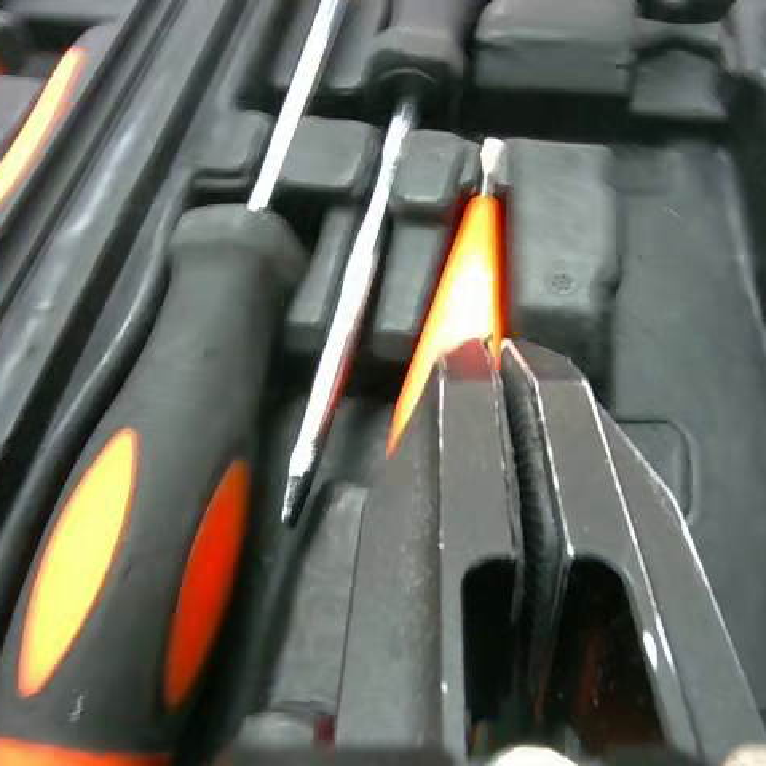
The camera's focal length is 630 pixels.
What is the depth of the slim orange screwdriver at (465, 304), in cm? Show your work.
Actual size ~ 1.3 cm
Edges: (436, 294), (504, 317)
Size in the image = sqrt((504 - 436)**2 + (317 - 294)**2) = 72 px
Distance from the camera = focal length * actual size / size in the image = 630 * 1.3 / 72 = 11.4 cm
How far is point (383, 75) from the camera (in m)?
0.140
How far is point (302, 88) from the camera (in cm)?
14.0
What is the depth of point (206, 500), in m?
0.088
